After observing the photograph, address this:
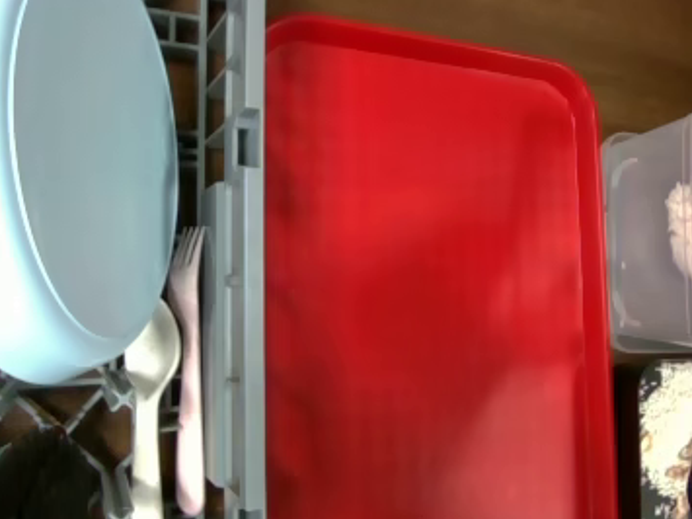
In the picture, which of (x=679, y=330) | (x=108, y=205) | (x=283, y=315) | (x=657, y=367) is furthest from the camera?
(x=657, y=367)

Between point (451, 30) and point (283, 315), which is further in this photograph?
point (451, 30)

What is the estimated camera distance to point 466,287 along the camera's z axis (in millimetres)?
458

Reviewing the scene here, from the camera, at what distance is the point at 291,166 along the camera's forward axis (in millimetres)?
411

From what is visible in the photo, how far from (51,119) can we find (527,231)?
0.36 metres

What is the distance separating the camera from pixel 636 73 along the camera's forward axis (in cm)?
54.4

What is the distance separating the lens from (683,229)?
437 millimetres

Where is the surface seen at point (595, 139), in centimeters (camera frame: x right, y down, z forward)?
(20.3, -9.7, 49.7)

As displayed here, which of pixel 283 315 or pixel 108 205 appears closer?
pixel 108 205

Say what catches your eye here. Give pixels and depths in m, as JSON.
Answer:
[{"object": "pale blue plate", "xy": [38, 137], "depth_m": 0.198}, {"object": "white spoon", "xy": [147, 395], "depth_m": 0.343}]

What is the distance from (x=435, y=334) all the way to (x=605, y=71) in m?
0.28

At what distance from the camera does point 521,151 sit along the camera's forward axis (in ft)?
1.58

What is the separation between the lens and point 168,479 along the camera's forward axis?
1.177 feet

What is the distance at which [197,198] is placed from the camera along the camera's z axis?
37.2cm

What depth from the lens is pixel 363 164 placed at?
1.412 feet

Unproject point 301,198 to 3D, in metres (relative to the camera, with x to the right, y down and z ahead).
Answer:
(-0.028, -0.040, 0.413)

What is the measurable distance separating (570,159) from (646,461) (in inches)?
10.26

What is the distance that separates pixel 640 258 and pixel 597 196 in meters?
0.06
